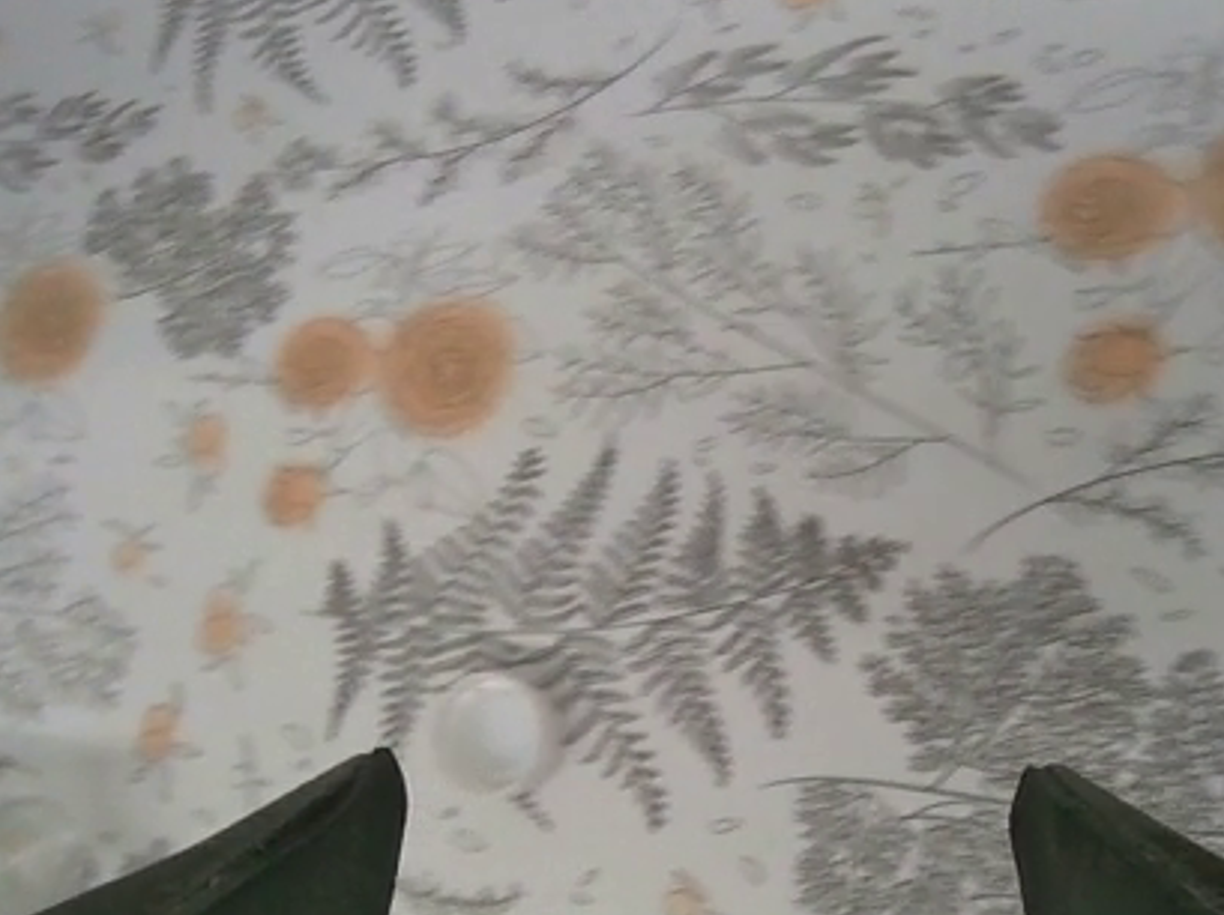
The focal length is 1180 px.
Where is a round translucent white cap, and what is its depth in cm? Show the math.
Pixel: (492, 719)
Edge pixels: (438, 732), (555, 732)
Apparent size = 555 - 438 = 117 px
Real size ≈ 3.0 cm
Depth = focal length · real size / apparent size = 1180 · 3.0 / 117 = 30.3 cm
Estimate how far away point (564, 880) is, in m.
0.290
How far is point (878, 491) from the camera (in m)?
0.283
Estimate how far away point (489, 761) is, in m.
0.288
